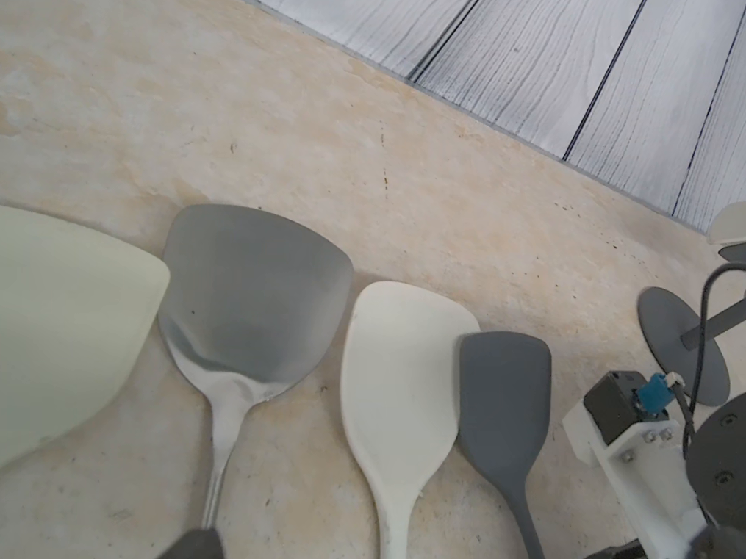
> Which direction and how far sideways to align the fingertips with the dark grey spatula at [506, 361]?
The left-right offset of the dark grey spatula at [506, 361] with respect to the end effector is 40 mm to the right.
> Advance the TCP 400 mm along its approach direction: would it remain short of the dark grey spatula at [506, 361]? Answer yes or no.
no
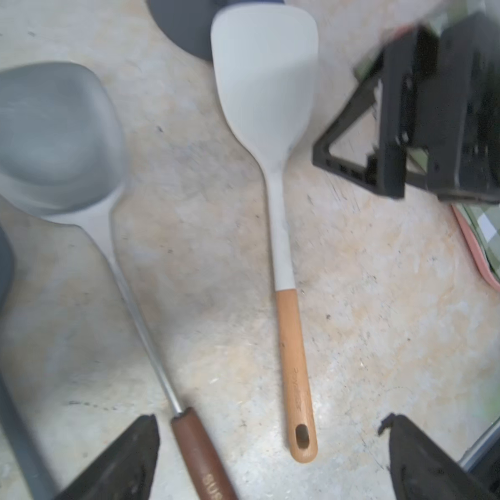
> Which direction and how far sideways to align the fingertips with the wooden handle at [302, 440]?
The left-right offset of the wooden handle at [302, 440] with respect to the end effector is 29 mm to the right.
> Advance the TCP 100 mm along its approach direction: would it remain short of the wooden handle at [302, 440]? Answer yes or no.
no
